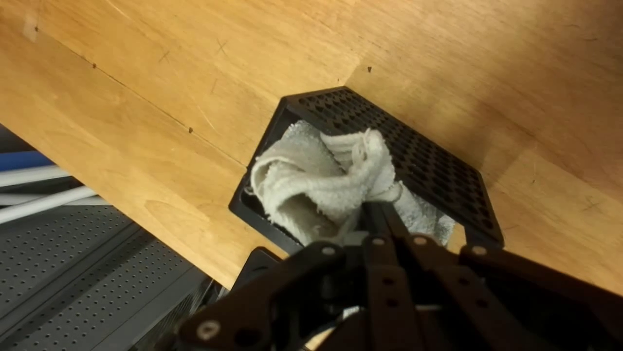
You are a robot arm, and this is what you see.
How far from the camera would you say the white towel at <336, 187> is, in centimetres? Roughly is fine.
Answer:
15 centimetres
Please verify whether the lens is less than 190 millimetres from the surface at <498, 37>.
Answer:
No
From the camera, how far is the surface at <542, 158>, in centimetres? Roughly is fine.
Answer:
27 centimetres
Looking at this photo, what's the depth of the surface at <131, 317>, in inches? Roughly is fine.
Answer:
38 inches
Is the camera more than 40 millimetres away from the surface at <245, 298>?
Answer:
Yes
